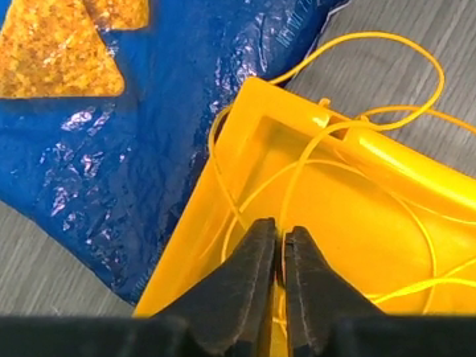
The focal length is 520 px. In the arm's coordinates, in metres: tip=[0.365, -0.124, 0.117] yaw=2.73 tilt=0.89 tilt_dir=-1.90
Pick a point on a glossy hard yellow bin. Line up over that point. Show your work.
Glossy hard yellow bin: at (257, 136)
Where the gripper would land: (303, 216)
Gap right in the image ≈ -0.012 m
Gap up in the image ≈ 0.033 m
Image right, in the arm's axes = (cos(yaw), sin(yaw)) = (cos(2.73), sin(2.73)) = (-0.916, 0.400)
Image up, in the arm's axes = (-sin(yaw), cos(yaw)) = (-0.400, -0.916)
Move = gap right · image right + gap up · image up = -0.012 · (-0.916, 0.400) + 0.033 · (-0.400, -0.916) = (-0.002, -0.035) m
New position = tip + move = (0.365, -0.124) + (-0.002, -0.035) = (0.363, -0.159) m
Distance to move = √((-0.002)² + (-0.035)²) = 0.035 m
Lined up before the move (within 0.02 m)? 0.035 ≥ 0.02, so no
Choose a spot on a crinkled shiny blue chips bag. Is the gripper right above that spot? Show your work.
Crinkled shiny blue chips bag: at (69, 11)
Where the gripper would land: (303, 216)
Gap right in the image ≈ -0.104 m
Gap up in the image ≈ 0.093 m
Image right, in the arm's axes = (cos(yaw), sin(yaw)) = (cos(2.73), sin(2.73)) = (-0.916, 0.400)
Image up, in the arm's axes = (-sin(yaw), cos(yaw)) = (-0.400, -0.916)
Move = gap right · image right + gap up · image up = -0.104 · (-0.916, 0.400) + 0.093 · (-0.400, -0.916) = (0.058, -0.127) m
New position = tip + move = (0.365, -0.124) + (0.058, -0.127) = (0.423, -0.251) m
Distance to move = √(0.058² + (-0.127)²) = 0.140 m
Lined up (within 0.02 m)? 0.140 ≥ 0.02, so no
